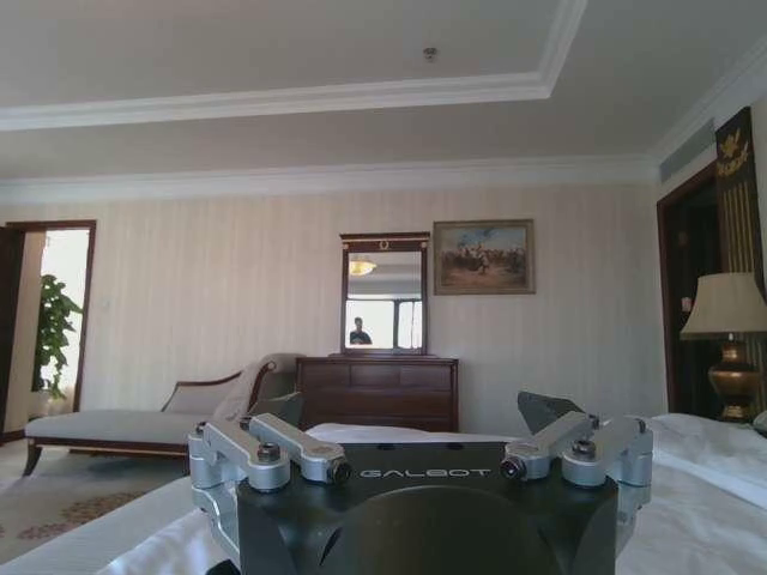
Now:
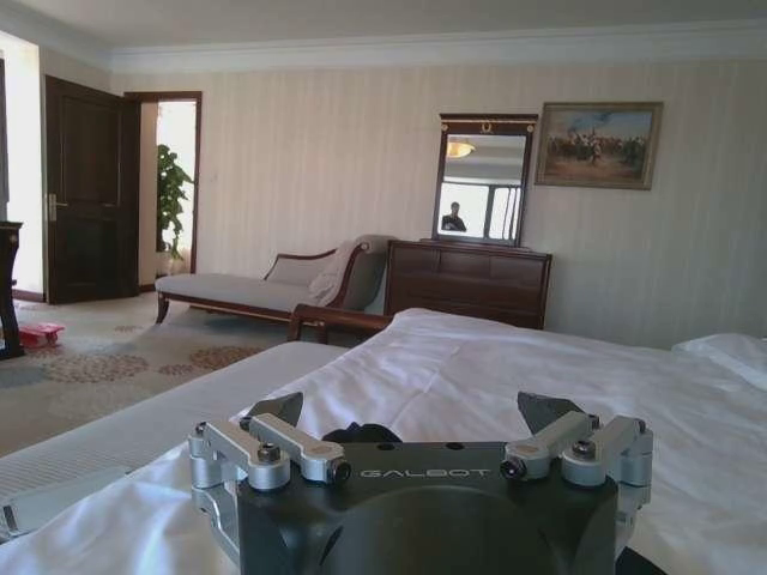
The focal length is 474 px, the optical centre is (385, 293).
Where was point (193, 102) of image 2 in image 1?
[86, 230]
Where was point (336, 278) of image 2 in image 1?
[242, 402]
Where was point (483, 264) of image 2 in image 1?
[393, 373]
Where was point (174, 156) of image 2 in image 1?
[61, 286]
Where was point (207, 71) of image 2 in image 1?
[103, 200]
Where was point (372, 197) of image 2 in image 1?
[277, 316]
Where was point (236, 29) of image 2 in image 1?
[135, 162]
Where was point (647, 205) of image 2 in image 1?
[535, 307]
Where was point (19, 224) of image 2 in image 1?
out of view
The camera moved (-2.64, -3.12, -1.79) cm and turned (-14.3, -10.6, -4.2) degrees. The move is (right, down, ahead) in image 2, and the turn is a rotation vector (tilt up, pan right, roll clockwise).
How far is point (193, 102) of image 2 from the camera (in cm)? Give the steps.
Match in image 1: (86, 230)
Lens distortion: small
Without the rotation = (86, 230) rotated by (14.3, 10.6, 4.2) degrees = (191, 96)
Parallax in y = 96 - 102 = -6 px, too small to triangulate
Depth ~ 441.8 cm
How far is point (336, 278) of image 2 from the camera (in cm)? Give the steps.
Match in image 1: (242, 402)
Lens distortion: small
Without the rotation = (242, 402) rotated by (14.3, 10.6, 4.2) degrees = (333, 273)
Parallax in y = 273 - 278 = -5 px, too small to triangulate
Depth ~ 346.5 cm
